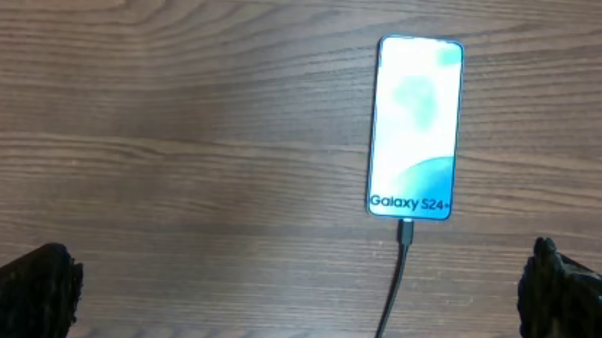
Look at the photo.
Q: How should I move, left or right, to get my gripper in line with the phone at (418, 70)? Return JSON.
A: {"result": "right"}
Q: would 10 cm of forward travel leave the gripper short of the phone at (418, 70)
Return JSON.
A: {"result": true}
